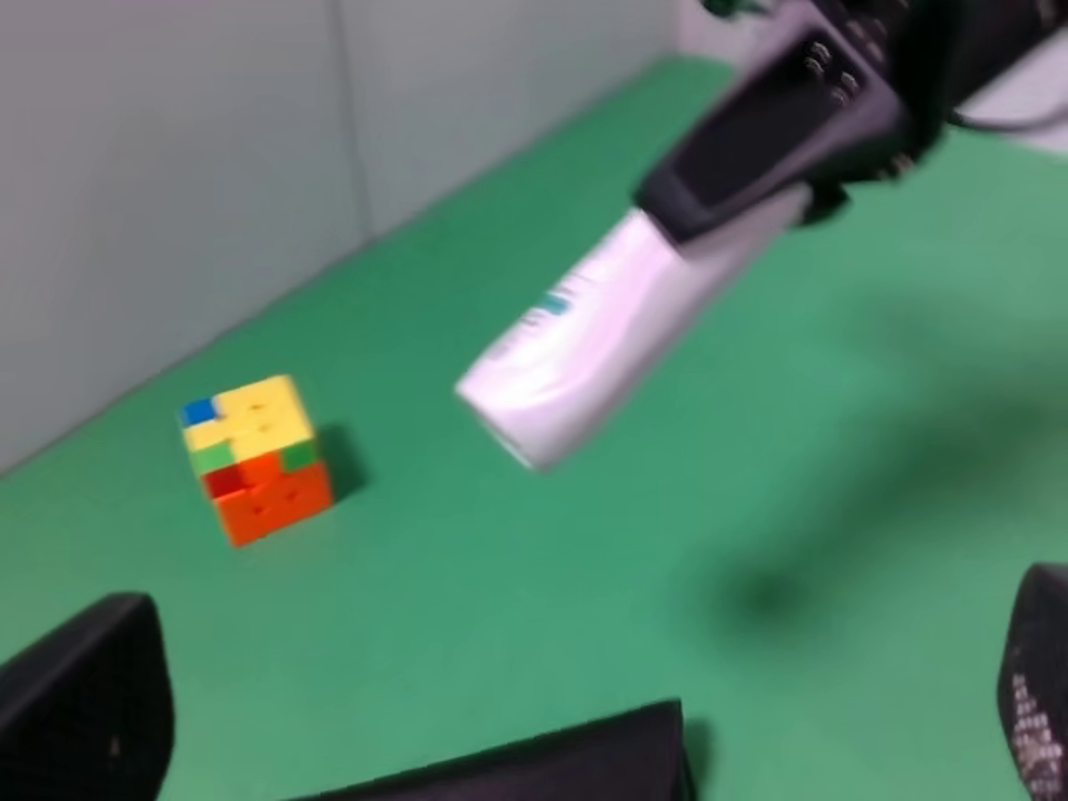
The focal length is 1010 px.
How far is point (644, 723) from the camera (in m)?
0.375
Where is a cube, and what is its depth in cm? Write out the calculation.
Pixel: (256, 459)
Opposite edges: (232, 392), (282, 528)
Span in the image = sqrt((282 - 232)^2 + (528 - 392)^2) = 145 px
Actual span ≈ 6.9 cm
Depth = focal length * actual span / span in the image = 1010 * 6.9 / 145 = 48.1 cm
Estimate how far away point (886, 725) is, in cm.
40.6
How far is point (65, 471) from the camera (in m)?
0.521
